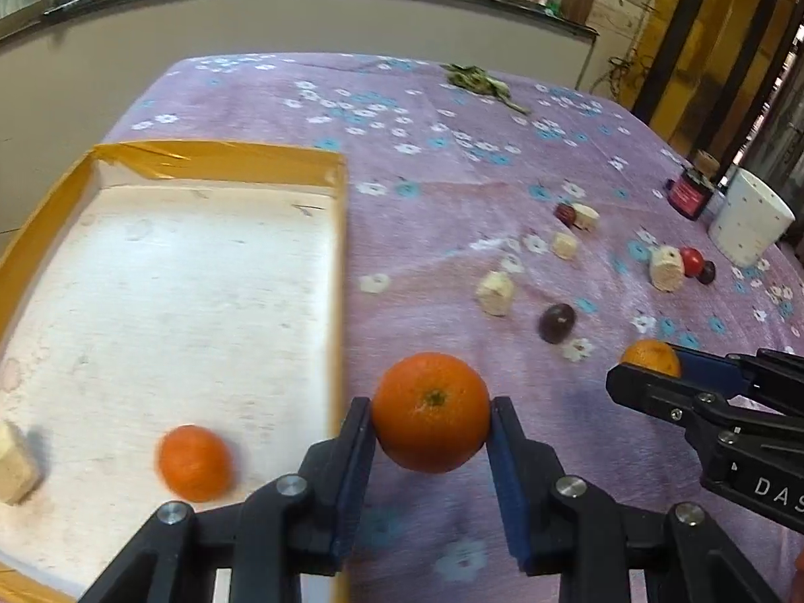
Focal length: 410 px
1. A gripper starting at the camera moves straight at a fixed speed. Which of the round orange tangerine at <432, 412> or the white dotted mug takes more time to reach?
the white dotted mug
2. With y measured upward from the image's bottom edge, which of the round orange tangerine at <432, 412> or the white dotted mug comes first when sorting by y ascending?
the round orange tangerine
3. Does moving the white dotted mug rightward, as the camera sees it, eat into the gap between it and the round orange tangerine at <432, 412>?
no
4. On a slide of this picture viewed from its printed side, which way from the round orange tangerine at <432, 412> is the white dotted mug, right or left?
right
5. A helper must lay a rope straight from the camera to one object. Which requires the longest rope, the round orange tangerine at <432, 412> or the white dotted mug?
the white dotted mug
